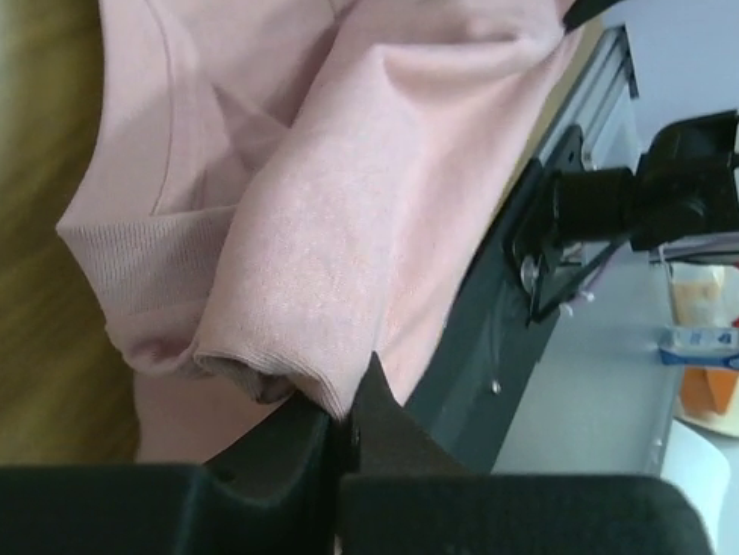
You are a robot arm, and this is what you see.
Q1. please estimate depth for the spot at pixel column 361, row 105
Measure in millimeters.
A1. 178 mm

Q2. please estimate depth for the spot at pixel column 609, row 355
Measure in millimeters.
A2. 653 mm

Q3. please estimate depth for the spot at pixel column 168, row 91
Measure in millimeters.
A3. 205 mm

